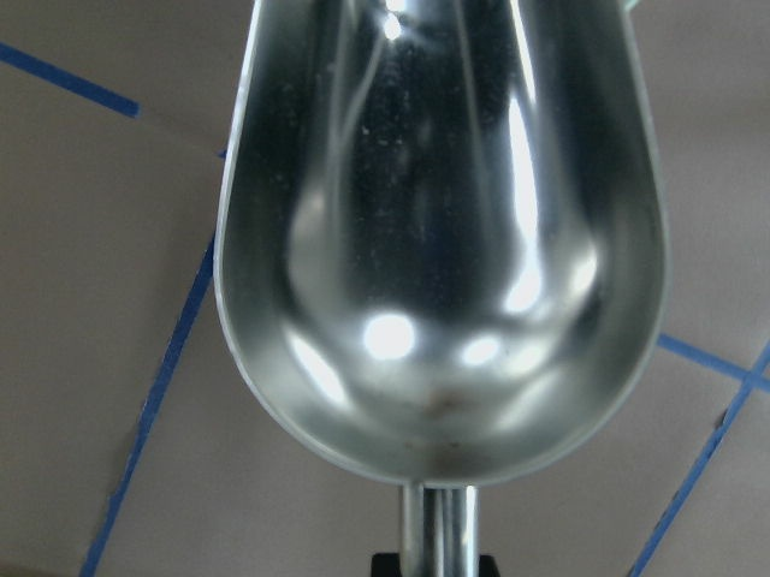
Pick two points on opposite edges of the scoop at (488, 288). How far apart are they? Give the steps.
Real size: about 12.5 cm
Opposite edges: (215, 288), (662, 288)
Size in pixels = 662 - 215 = 447 px
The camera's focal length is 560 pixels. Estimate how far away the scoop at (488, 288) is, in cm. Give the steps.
Distance from the camera = focal length * real size / size in pixels = 560 * 12.5 / 447 = 15.7 cm
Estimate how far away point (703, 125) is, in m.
0.373
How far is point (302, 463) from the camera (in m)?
0.401
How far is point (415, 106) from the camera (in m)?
0.167
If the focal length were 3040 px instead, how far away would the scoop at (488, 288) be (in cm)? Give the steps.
Distance from the camera = focal length * real size / size in pixels = 3040 * 12.5 / 447 = 85.0 cm
